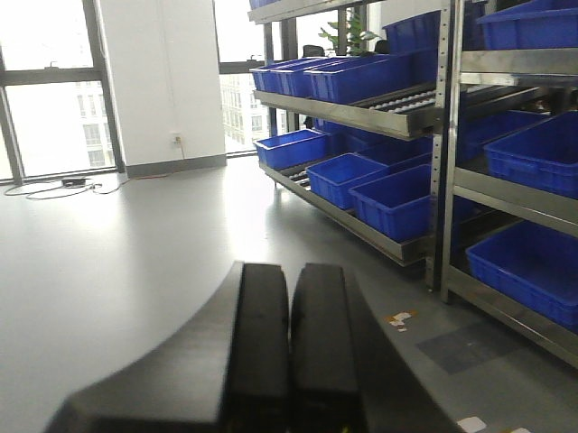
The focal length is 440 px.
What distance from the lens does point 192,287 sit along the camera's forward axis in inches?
78.23

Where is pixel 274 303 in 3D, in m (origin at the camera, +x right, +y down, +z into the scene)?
(-0.001, 0.024, 0.099)

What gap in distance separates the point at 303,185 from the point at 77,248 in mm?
1331

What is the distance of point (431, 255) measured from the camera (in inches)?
70.23

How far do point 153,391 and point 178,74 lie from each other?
392.8cm

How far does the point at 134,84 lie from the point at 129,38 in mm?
351

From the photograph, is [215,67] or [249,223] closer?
[249,223]

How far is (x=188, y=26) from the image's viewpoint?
3.70 m

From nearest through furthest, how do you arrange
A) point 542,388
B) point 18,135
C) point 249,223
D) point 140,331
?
point 542,388 → point 140,331 → point 249,223 → point 18,135

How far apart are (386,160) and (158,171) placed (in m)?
2.11

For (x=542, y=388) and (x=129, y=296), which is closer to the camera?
(x=542, y=388)

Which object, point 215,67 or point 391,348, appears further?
point 215,67

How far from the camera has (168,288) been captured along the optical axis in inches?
78.34

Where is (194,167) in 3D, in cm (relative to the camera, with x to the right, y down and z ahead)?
(-76.9, -26.8, 398.9)

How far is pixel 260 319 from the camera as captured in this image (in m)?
0.09

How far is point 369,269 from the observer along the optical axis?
2.05 m

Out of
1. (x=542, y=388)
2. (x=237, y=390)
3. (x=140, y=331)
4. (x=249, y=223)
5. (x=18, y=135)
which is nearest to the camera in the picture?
(x=237, y=390)

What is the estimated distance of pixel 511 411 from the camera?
123.8 centimetres

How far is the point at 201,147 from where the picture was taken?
3.97 meters

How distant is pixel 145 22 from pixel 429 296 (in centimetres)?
301.2

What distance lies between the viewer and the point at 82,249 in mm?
2448

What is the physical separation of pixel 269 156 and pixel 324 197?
80.9 centimetres

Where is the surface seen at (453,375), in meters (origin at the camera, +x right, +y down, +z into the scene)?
(0.529, 0.547, 1.383)
